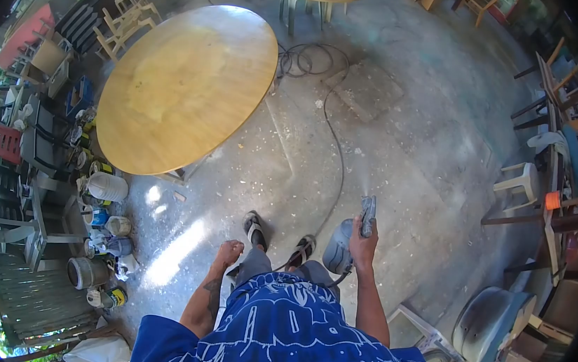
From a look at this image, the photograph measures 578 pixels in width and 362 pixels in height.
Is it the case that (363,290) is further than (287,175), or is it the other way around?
(287,175)

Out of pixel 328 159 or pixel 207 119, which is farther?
pixel 328 159

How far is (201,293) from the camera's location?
0.392m

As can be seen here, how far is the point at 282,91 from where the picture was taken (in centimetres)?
144.2

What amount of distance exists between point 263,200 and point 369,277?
97.4 centimetres

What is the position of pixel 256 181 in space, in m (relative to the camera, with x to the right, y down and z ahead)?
(-0.203, 0.004, 1.339)

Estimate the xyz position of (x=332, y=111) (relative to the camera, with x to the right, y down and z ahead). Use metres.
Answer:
(0.305, -0.480, 1.413)

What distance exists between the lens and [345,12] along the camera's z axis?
149.8 cm

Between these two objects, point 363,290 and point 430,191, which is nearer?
point 363,290

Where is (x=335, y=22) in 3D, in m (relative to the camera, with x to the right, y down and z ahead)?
(0.427, -1.413, 1.504)

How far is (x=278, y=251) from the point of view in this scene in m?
1.267

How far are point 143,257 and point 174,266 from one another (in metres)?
0.287

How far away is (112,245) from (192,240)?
0.632 meters

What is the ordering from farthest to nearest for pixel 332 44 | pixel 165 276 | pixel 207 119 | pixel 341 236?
pixel 332 44, pixel 165 276, pixel 207 119, pixel 341 236

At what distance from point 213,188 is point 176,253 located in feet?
1.765

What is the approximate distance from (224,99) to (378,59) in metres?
1.350

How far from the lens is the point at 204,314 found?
0.341m

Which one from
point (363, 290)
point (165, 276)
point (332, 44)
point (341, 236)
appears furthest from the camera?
point (332, 44)

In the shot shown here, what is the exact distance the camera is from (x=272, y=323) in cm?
23.4

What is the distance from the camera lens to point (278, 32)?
1516 mm

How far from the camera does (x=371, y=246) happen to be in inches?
17.38

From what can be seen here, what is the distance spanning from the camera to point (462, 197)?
1.251 metres

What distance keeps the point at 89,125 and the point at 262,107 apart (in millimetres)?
1789
